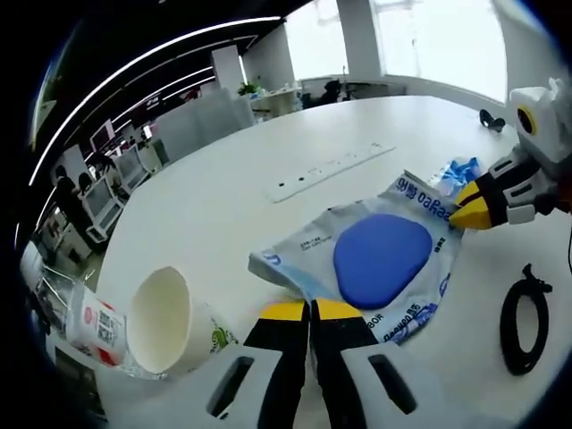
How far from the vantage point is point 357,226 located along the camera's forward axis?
0.579 ft

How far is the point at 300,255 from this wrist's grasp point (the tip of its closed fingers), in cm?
3.5

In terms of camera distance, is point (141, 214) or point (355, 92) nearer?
point (141, 214)

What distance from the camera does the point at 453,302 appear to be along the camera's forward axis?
0.121 m

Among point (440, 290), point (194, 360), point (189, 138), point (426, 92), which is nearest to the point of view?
point (194, 360)

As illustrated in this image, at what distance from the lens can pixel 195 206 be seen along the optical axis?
31.4cm

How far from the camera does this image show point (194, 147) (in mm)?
818

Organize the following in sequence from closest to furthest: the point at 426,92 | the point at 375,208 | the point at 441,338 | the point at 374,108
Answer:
1. the point at 441,338
2. the point at 375,208
3. the point at 374,108
4. the point at 426,92

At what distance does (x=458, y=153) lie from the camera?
12.44 inches

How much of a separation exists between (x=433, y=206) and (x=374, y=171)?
0.140m

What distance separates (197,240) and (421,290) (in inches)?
10.93

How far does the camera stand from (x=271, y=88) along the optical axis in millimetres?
4245

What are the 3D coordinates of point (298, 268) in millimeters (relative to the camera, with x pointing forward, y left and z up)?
(143, 5, -37)

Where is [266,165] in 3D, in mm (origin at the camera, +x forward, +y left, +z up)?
(374, 78, 113)

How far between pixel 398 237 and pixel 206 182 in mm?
393

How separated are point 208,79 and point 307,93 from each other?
3812mm

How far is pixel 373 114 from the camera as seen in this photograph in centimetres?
59.0

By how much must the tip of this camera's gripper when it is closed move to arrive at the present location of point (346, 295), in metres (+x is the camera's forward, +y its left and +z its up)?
(0.007, -0.034, -0.005)

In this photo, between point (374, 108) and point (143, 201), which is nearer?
point (143, 201)

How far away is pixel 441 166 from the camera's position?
28.2 centimetres

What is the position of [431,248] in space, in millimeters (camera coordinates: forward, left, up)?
(156, -126, -27)

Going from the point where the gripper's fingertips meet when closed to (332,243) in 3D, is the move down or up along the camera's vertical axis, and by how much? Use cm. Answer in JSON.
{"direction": "up", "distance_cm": 3.0}

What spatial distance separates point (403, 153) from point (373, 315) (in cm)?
33.4

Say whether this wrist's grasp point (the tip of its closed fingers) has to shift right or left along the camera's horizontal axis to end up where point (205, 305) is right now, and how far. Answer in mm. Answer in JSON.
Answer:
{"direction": "left", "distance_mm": 63}

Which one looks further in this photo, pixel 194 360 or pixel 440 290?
pixel 440 290

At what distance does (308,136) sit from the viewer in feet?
1.562

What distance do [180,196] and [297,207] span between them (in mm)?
301
